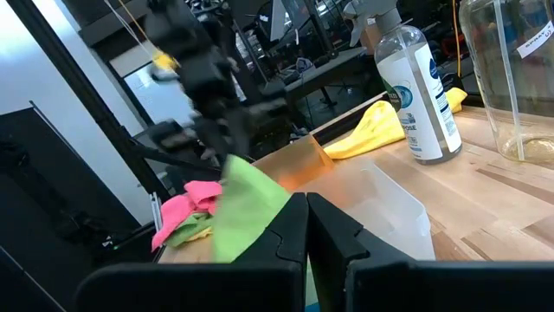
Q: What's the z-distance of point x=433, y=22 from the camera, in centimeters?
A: 224.8 centimeters.
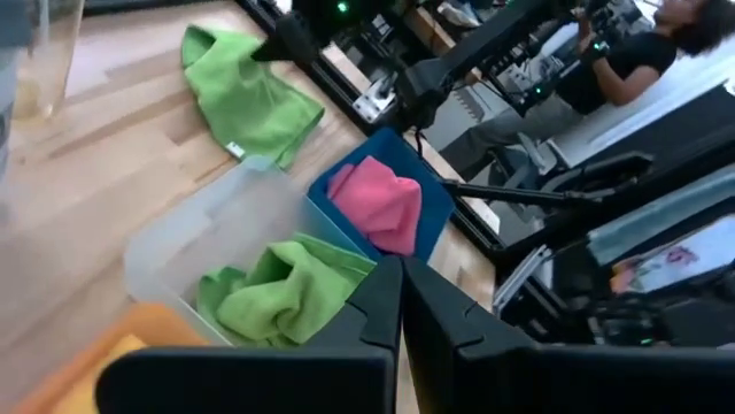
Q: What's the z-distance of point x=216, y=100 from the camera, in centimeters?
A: 47.6 centimeters.
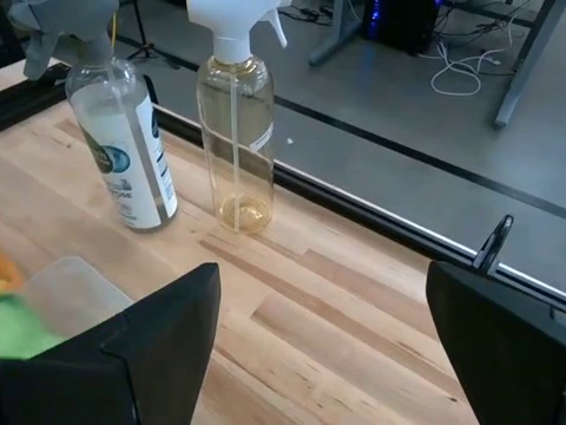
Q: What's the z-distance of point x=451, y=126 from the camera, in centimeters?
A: 214.3 centimeters.
